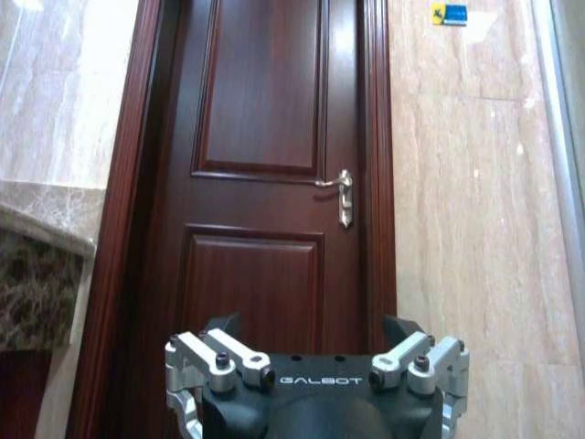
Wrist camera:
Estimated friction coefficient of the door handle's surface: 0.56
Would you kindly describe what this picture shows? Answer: A robotic gripper is in front of a closed, dark red-brown wooden door with a silver-coloured handle, set between beige marble-look walls.
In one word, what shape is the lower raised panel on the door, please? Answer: Rectangular
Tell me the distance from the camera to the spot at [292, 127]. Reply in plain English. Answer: 103.9 cm.
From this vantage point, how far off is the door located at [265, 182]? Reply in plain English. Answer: Approximately 99.4 cm.
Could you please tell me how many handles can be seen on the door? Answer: There is one handle on the door.
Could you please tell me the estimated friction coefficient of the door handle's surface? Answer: The estimated friction coefficient of the door handle's surface is 0.56.
